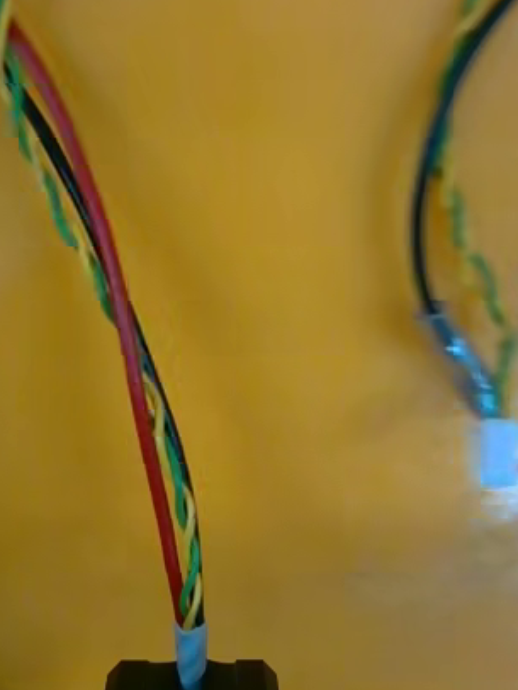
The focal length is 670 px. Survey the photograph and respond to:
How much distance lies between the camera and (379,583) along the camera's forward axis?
12.5cm

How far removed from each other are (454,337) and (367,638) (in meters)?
0.067

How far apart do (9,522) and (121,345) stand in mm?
41

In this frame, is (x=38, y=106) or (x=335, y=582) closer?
(x=38, y=106)

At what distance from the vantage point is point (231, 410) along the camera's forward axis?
0.350 feet

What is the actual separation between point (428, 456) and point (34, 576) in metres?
0.074

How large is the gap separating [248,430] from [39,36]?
0.211ft

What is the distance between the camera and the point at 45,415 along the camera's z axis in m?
0.105

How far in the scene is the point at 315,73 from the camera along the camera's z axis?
8.6cm

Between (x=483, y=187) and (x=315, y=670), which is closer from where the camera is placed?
(x=483, y=187)

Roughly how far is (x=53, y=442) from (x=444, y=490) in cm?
6.6

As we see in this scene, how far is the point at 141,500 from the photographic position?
11.4 centimetres

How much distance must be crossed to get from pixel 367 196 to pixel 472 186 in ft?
0.046

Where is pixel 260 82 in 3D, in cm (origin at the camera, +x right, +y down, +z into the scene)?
(0.0, -3.3, 8.6)

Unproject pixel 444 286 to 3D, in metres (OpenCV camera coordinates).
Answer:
(0.026, -0.008, 0.099)

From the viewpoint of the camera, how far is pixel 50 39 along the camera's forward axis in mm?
81

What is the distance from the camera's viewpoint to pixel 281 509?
116 millimetres

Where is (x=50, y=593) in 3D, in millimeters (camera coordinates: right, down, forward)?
(-39, 47, 122)

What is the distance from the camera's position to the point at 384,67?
86 millimetres

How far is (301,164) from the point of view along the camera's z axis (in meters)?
0.091

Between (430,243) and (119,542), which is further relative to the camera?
(119,542)
